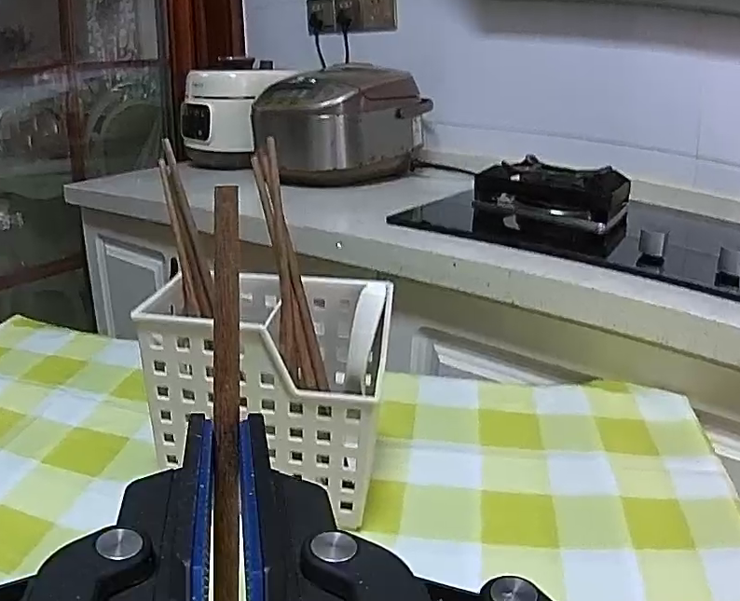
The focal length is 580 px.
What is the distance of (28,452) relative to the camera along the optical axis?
40.4 cm

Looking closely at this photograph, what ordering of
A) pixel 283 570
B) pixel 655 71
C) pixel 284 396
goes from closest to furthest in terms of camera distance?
pixel 283 570 → pixel 284 396 → pixel 655 71

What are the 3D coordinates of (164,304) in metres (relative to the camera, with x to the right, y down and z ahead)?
(-0.132, 0.003, 0.357)

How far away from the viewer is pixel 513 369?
0.668 m

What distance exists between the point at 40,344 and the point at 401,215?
0.487 metres

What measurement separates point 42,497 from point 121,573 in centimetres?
37.2

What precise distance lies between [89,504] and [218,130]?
3.171 feet

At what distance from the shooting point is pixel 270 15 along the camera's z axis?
1.400 m

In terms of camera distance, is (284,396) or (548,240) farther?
(548,240)

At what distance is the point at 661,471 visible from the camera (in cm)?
43.1

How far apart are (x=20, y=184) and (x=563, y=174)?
3.840ft

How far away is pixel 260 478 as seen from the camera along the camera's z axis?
99 millimetres

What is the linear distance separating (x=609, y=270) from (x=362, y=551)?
59.8 centimetres

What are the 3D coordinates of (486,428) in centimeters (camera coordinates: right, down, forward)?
(10.5, 11.0, 49.3)

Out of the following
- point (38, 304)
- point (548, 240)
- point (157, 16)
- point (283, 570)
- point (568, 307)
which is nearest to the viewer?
point (283, 570)

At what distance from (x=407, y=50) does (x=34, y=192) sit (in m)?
0.951

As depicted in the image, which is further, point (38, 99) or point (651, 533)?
point (38, 99)

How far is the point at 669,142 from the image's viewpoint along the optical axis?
38.37 inches

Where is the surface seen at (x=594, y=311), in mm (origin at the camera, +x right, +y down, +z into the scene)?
(232, 12, 561)

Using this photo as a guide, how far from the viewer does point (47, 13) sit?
1103mm

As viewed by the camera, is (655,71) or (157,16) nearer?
(655,71)

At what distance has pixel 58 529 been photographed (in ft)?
1.084

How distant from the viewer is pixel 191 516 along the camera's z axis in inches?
3.24
